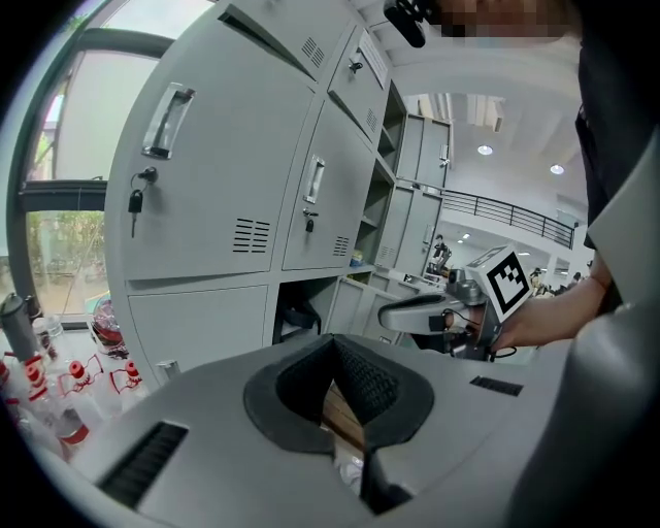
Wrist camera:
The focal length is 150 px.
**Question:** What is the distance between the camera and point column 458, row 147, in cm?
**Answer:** about 400.9 cm

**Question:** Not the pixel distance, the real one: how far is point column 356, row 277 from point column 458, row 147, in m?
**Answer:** about 7.040 m

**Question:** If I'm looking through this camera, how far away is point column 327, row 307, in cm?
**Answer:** about 61.3 cm

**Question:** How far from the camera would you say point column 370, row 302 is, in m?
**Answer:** about 0.498 m

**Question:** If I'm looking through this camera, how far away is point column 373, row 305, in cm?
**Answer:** about 49.7 cm

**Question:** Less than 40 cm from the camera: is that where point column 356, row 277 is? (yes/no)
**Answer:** no

